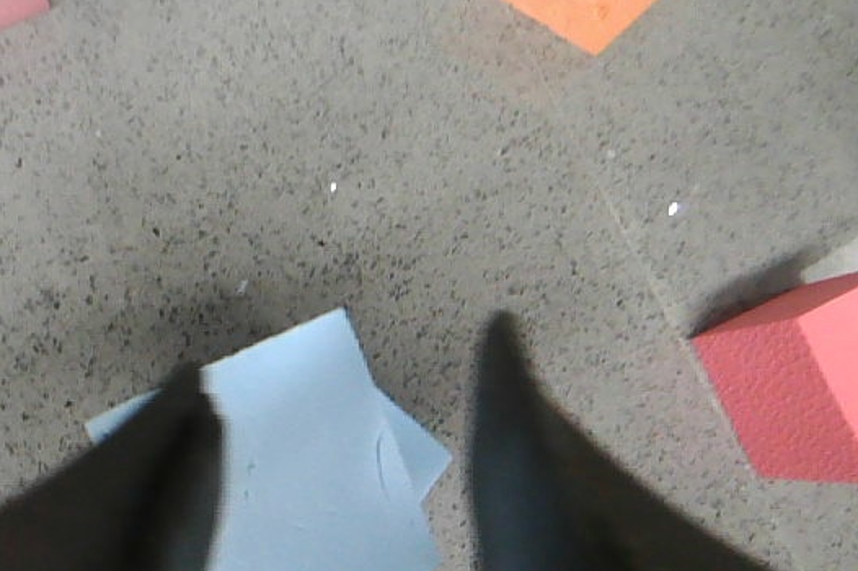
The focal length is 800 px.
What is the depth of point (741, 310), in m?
0.335
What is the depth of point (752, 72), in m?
0.369
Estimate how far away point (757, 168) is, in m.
0.356
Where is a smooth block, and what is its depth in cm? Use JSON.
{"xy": [796, 366], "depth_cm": 27.5}
